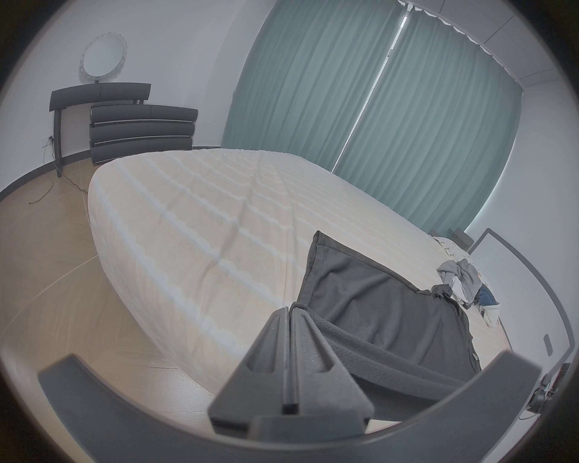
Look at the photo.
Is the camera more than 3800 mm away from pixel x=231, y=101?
no
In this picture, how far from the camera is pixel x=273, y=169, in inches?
25.3 in
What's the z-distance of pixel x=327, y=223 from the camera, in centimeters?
42.9 cm
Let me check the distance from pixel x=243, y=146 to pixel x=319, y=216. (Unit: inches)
78.4 in
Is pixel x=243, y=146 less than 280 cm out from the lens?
yes
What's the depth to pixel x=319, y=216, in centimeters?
44.2 cm
